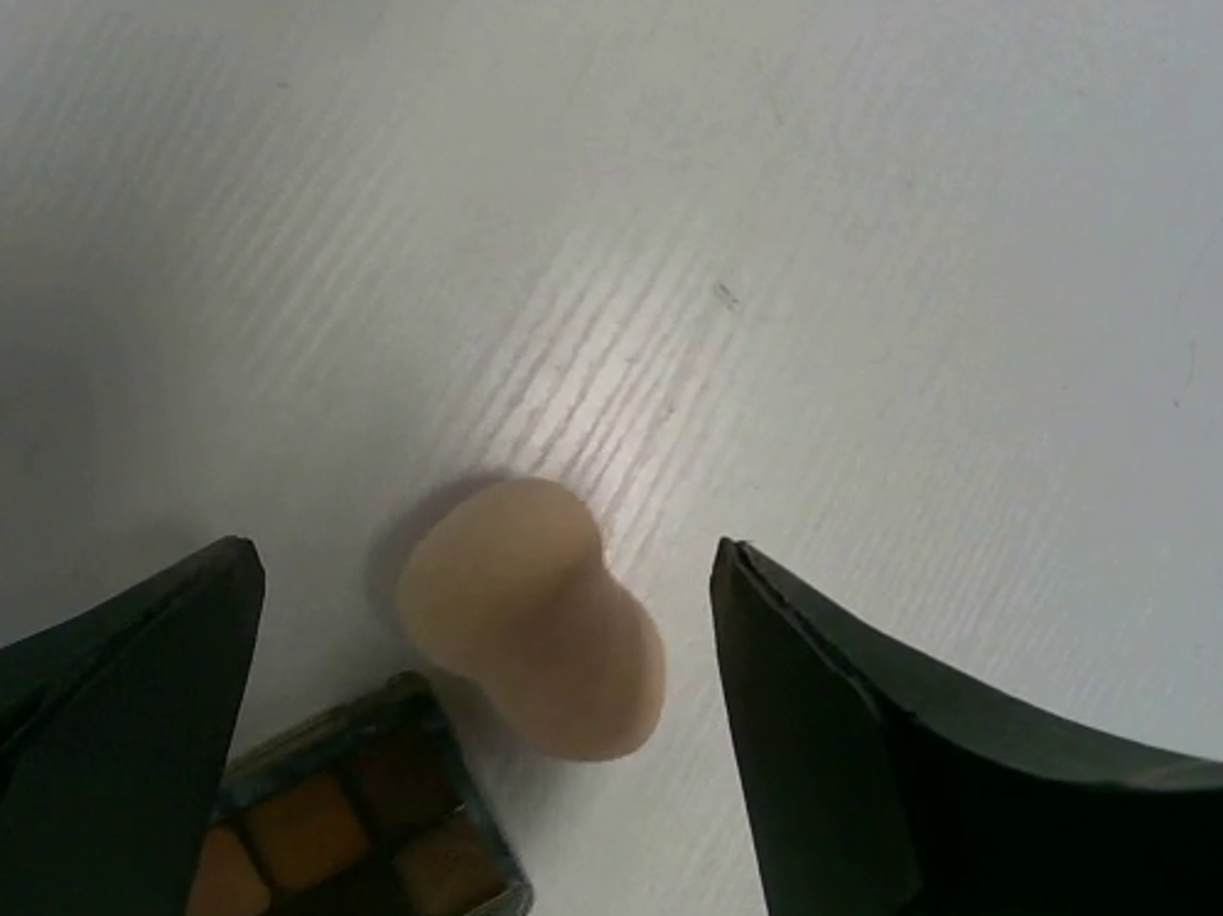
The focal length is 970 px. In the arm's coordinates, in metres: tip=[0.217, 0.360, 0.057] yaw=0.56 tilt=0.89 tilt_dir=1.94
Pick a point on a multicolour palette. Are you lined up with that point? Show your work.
Multicolour palette: at (357, 860)
Where the gripper would land if lowered vertically: (458, 546)
Gap right in the picture ≈ -0.017 m
Gap up in the picture ≈ -0.061 m
Picture right, in the arm's axes = (cos(yaw), sin(yaw)) = (cos(0.56), sin(0.56)) = (0.847, 0.531)
Picture up, in the arm's axes = (-sin(yaw), cos(yaw)) = (-0.531, 0.847)
Move = gap right × picture right + gap up × picture up = -0.017 × (0.847, 0.531) + (-0.061) × (-0.531, 0.847) = (0.018, -0.061) m
Target = tip + move = (0.217, 0.360) + (0.018, -0.061) = (0.235, 0.299) m
Length of the move = √(0.018² + (-0.061)²) = 0.064 m
Lined up (within 0.02 m)? 0.064 ≥ 0.02, so no
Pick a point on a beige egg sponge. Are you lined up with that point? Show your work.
Beige egg sponge: at (509, 595)
Where the gripper would land if lowered vertically: (458, 546)
Gap right in the picture ≈ 0.008 m
Gap up in the picture ≈ -0.008 m
Picture right, in the arm's axes = (cos(yaw), sin(yaw)) = (cos(0.56), sin(0.56)) = (0.847, 0.531)
Picture up, in the arm's axes = (-sin(yaw), cos(yaw)) = (-0.531, 0.847)
Move = gap right × picture right + gap up × picture up = 0.008 × (0.847, 0.531) + (-0.008) × (-0.531, 0.847) = (0.011, -0.003) m
Target = tip + move = (0.217, 0.360) + (0.011, -0.003) = (0.228, 0.357) m
Length of the move = √(0.011² + (-0.003)²) = 0.011 m
Lined up (within 0.02 m)? 0.011 < 0.02, so yes
